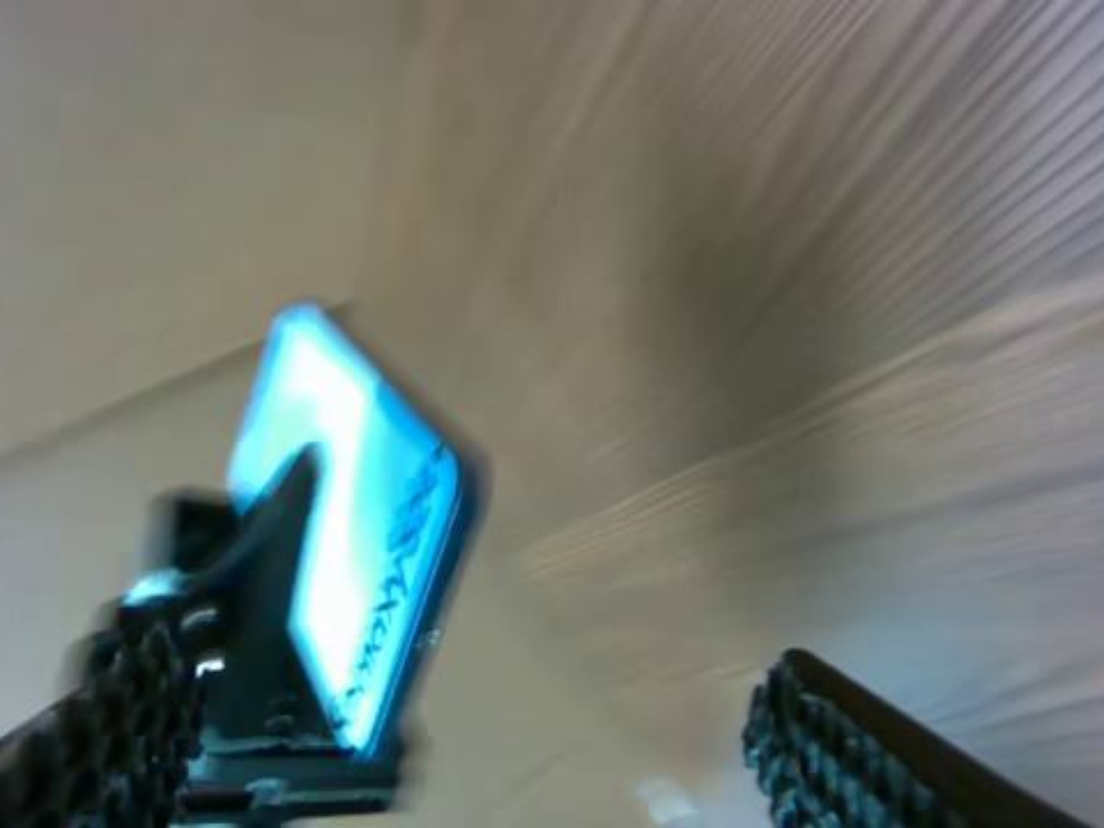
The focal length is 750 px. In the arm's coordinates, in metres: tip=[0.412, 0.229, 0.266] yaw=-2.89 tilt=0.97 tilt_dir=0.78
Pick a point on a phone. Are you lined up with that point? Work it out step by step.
Phone: at (396, 504)
Going straight down, the gripper lands: right of the image
Offset right in the image ≈ -0.063 m
Offset up in the image ≈ -0.052 m
Image right, in the arm's axes = (cos(yaw), sin(yaw)) = (cos(-2.89), sin(-2.89)) = (-0.969, -0.249)
Image up, in the arm's axes = (-sin(yaw), cos(yaw)) = (0.249, -0.969)
Move = offset right × image right + offset up × image up = -0.063 × (-0.969, -0.249) + (-0.052) × (0.249, -0.969) = (0.048, 0.066) m
Target = tip + move = (0.412, 0.229) + (0.048, 0.066) = (0.460, 0.295) m
Length of the move = √(0.048² + 0.066²) = 0.082 m
Lined up (within 0.02 m)? 0.082 ≥ 0.02, so no
